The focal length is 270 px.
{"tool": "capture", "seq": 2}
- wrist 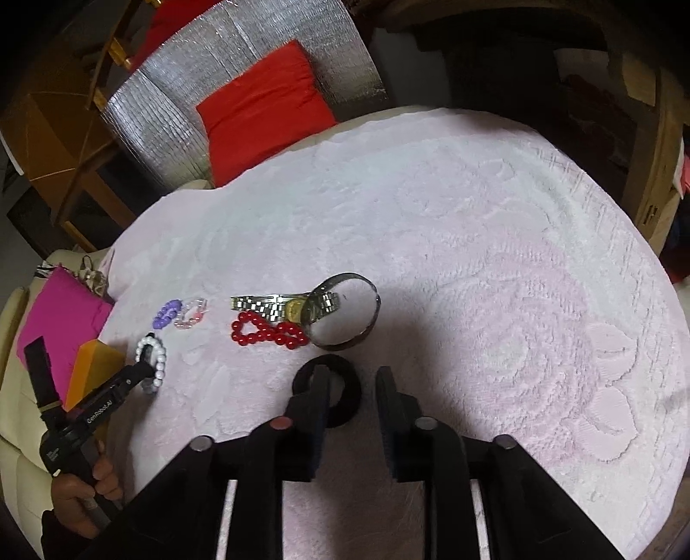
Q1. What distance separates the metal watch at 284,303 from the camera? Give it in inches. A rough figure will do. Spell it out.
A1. eight inches

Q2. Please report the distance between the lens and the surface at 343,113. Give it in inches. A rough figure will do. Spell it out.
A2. twenty-nine inches

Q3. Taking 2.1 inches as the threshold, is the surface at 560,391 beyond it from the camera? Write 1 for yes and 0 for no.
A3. 1

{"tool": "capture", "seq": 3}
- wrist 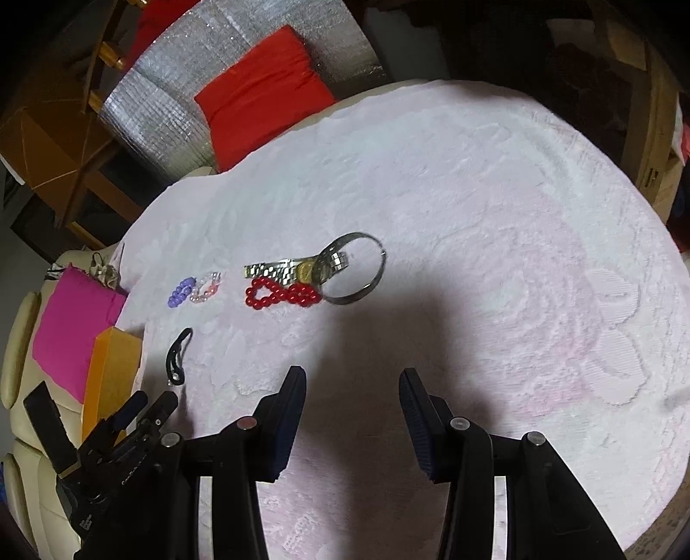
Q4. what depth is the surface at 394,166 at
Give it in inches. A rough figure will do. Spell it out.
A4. nine inches

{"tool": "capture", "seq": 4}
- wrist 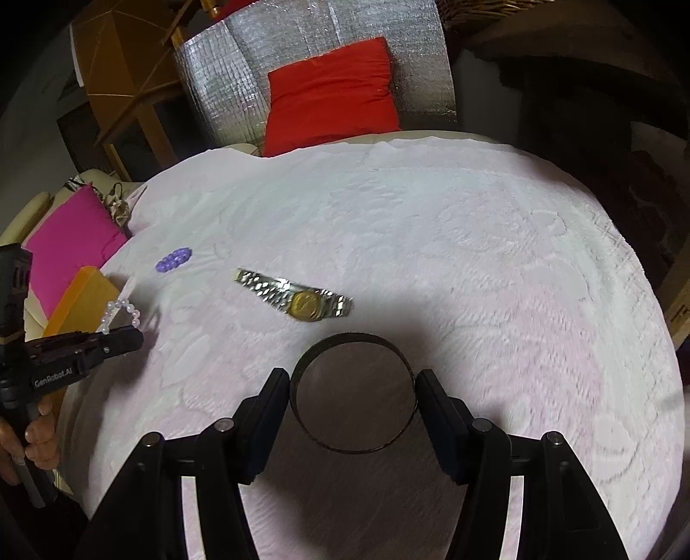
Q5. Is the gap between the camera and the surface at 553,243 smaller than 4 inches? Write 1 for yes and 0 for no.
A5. 0

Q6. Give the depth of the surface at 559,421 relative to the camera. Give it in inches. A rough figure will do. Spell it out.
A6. four inches

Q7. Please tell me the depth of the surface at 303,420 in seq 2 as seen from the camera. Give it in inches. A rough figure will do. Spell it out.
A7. three inches

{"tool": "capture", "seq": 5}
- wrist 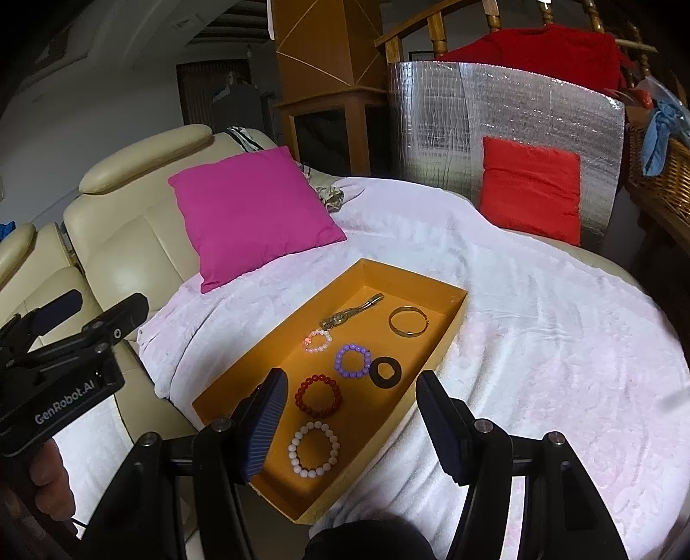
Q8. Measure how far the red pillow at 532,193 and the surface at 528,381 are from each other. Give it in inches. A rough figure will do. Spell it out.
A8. twenty-nine inches

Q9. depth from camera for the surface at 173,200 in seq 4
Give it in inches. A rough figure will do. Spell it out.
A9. twenty-one inches

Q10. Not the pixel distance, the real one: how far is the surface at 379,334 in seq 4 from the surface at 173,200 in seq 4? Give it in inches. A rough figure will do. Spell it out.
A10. twenty-six inches

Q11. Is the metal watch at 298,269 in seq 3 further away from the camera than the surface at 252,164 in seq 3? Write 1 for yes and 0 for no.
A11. 0

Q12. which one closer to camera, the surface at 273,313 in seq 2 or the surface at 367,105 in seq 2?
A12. the surface at 273,313 in seq 2

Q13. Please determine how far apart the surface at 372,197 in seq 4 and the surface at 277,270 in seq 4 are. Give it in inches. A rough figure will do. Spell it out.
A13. five inches

